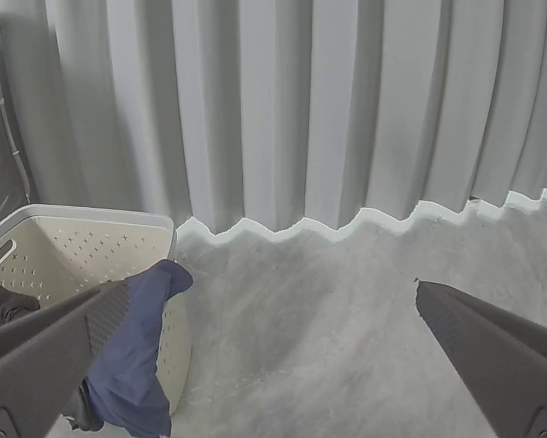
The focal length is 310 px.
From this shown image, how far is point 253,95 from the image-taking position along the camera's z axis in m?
0.840

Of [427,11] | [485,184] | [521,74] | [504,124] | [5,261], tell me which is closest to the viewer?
[5,261]

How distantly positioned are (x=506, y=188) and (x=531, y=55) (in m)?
0.501

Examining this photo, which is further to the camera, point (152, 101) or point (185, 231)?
point (185, 231)

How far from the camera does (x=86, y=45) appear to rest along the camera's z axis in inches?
28.29

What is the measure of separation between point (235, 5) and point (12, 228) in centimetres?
76.8

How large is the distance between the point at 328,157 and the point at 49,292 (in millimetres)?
834

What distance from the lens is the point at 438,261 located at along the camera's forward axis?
3.115ft

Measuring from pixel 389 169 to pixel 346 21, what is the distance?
0.502 meters

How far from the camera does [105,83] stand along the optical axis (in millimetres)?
815

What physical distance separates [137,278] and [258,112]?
1.959 ft

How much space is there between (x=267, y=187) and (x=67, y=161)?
69.4 cm

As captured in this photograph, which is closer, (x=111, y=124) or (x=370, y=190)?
(x=111, y=124)

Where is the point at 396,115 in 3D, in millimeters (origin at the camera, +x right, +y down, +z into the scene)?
(384, -303, 899)

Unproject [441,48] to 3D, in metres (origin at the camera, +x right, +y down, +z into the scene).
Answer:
(0.492, -0.460, 0.744)

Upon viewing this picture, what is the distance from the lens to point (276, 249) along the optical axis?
1.038 meters

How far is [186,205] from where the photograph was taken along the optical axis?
1.066 m

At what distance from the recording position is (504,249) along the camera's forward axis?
95.5 cm

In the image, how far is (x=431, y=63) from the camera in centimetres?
76.1

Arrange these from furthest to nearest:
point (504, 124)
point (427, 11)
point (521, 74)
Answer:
point (504, 124), point (521, 74), point (427, 11)

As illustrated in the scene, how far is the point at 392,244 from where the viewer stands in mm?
1031

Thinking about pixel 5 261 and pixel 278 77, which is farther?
pixel 278 77

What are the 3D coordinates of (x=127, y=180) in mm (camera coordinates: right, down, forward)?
(-499, -114, 1016)
